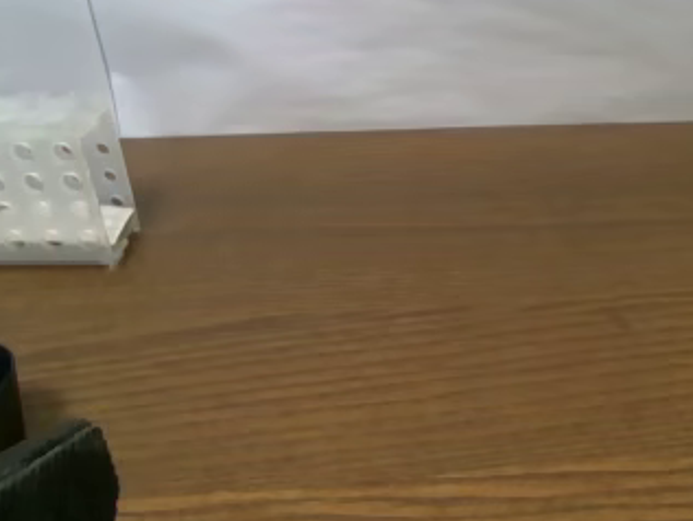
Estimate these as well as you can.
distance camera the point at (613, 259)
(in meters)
~0.438m.
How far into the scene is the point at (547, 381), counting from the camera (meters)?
~0.353m.
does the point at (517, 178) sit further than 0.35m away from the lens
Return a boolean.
True
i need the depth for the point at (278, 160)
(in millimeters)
~586mm.
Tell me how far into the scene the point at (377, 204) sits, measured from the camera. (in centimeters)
~51.8cm.
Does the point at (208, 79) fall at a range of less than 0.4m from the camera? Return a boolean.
False
